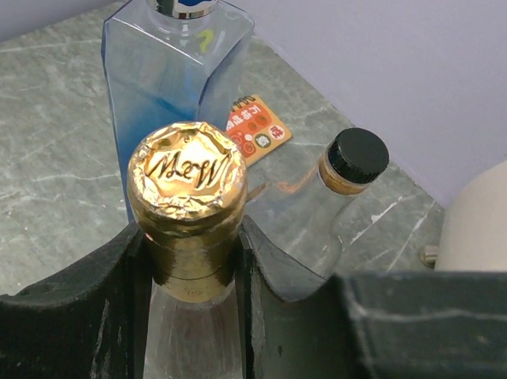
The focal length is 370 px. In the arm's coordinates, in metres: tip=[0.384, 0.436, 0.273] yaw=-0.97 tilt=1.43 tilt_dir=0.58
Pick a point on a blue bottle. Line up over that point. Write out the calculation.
Blue bottle: at (176, 34)
Going straight down, the gripper lands at: (172, 332)
Error right in the picture ≈ -0.014 m
Error up in the picture ≈ 0.081 m
Picture right, in the arm's axes = (cos(yaw), sin(yaw)) = (cos(-0.97), sin(-0.97)) = (0.565, -0.825)
Picture up, in the arm's axes = (-sin(yaw), cos(yaw)) = (0.825, 0.565)
Move = error right · picture right + error up · picture up = -0.014 · (0.565, -0.825) + 0.081 · (0.825, 0.565) = (0.059, 0.057) m
Target = tip + move = (0.384, 0.436) + (0.059, 0.057) = (0.443, 0.493) m
Length of the move = √(0.059² + 0.057²) = 0.082 m
Already lined up (within 0.02 m)? 0.082 ≥ 0.02, so no
